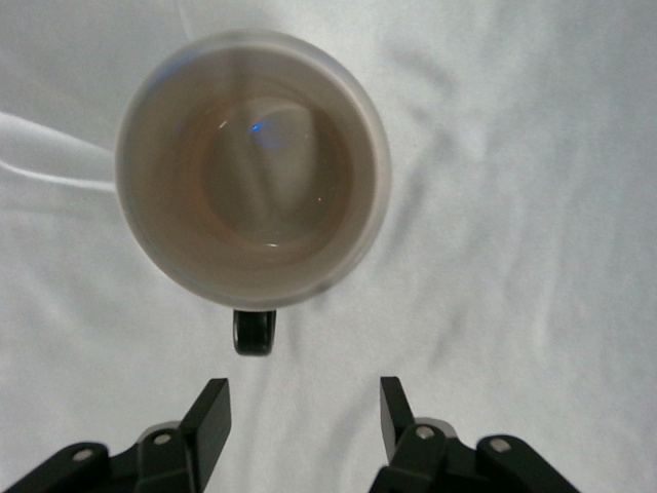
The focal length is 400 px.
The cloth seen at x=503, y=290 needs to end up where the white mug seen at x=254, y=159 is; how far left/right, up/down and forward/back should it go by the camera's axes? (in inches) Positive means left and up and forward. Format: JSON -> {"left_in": 5.7, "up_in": 2.8, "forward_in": -1.4}
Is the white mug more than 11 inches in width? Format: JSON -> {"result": false}
